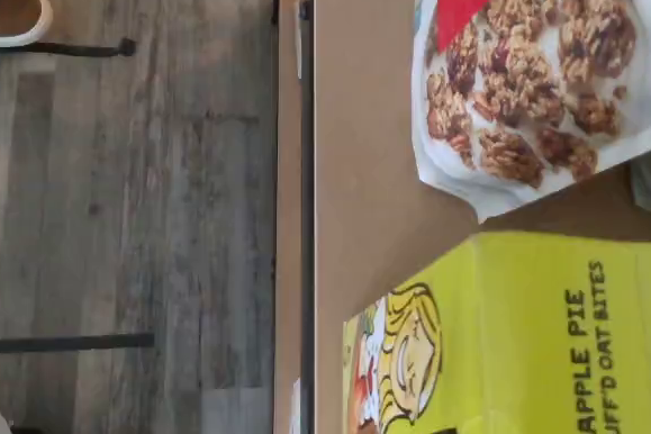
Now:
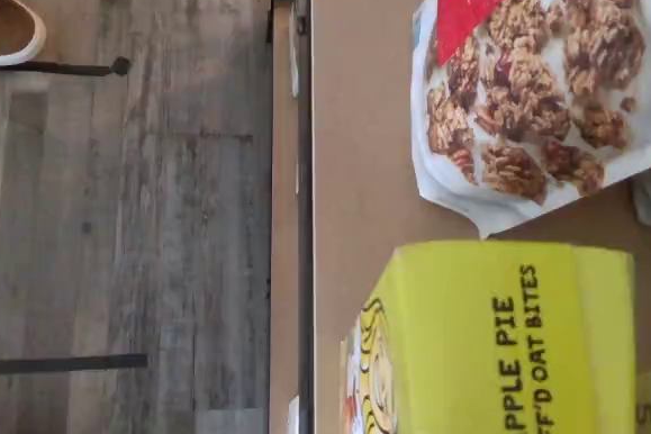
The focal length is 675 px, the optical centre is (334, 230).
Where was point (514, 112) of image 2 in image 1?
[510, 99]
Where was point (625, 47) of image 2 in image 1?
[617, 37]
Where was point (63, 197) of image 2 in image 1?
[70, 178]
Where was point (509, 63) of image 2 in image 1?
[506, 50]
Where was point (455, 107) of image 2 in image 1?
[454, 93]
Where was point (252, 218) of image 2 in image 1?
[257, 200]
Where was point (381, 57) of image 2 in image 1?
[383, 43]
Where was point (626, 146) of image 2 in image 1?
[618, 133]
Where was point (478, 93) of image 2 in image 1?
[476, 80]
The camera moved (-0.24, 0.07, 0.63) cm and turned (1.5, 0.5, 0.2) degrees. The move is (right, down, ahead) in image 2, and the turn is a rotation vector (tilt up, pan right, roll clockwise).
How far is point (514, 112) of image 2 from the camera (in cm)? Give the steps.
In image 1: (510, 99)
Lens distortion: small
With the camera's turn undone = (510, 99) rotated by (-1.5, -0.5, -0.2) degrees = (502, 117)
Disparity in x = 502 - 514 = -12 px
Pixels from centre = 502 - 334 = 168 px
Depth = (focal length * move right - pixels from centre * move ahead) / disparity = (675 * (-0.24) - 168 * 0.63) / (-12) = (-162 - 105.84) / (-12) = -267.84 / (-12) = 22.3 cm
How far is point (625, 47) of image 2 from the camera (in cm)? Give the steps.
In image 1: (617, 37)
Lens distortion: small
With the camera's turn undone = (617, 37) rotated by (-1.5, -0.5, -0.2) degrees = (607, 56)
Disparity in x = 607 - 625 = -18 px
Pixels from centre = 607 - 334 = 273 px
Depth = (focal length * move right - pixels from centre * move ahead) / disparity = (675 * (-0.24) - 273 * 0.63) / (-18) = (-162 - 171.99) / (-18) = -333.99 / (-18) = 18.6 cm
